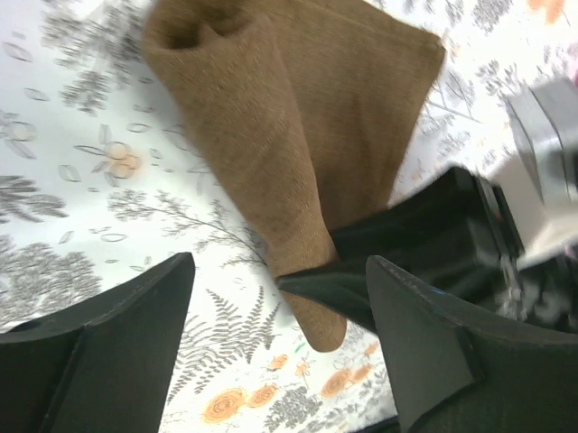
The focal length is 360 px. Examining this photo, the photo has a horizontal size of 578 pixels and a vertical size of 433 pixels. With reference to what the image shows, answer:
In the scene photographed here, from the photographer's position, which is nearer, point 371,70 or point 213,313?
point 371,70

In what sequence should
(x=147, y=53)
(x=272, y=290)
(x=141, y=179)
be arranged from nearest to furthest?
(x=147, y=53), (x=141, y=179), (x=272, y=290)

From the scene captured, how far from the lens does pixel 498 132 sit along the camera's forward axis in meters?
0.343

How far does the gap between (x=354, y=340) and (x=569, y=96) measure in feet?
0.954

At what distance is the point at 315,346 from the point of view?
10.82 inches

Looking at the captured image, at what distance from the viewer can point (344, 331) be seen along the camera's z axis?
0.271 meters

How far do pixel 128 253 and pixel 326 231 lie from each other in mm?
110

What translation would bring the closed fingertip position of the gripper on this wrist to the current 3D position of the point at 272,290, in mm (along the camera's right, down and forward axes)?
(-6, 35, 114)

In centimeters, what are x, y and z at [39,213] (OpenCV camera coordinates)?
(-10.8, -0.3, 15.6)

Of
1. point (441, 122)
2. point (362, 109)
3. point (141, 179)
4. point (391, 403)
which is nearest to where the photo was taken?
point (141, 179)

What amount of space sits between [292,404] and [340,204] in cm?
22.5

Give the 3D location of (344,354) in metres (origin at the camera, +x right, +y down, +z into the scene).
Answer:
(0.066, 0.141, 0.369)

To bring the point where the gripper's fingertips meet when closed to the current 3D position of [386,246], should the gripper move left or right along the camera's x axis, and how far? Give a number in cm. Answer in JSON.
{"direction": "right", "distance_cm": 6.2}

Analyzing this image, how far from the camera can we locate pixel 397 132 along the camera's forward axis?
0.255 metres

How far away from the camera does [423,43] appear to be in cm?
23.3

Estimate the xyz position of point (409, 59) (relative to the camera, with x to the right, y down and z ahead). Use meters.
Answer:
(0.085, -0.106, 0.233)

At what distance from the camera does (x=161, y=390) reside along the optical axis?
0.112 meters

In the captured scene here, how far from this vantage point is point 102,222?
17.3cm

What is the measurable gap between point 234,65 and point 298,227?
3.51 inches

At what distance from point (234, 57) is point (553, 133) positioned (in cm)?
12.5

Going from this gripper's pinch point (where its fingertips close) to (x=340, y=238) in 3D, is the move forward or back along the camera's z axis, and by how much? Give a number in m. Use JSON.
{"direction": "forward", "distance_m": 0.074}

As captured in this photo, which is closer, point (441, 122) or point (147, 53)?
point (147, 53)

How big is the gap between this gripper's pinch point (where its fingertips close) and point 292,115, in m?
0.064

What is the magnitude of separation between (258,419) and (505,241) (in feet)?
0.902

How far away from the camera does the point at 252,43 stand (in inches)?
5.09

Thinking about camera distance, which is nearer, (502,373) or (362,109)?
(502,373)

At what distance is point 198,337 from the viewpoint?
24.3 centimetres
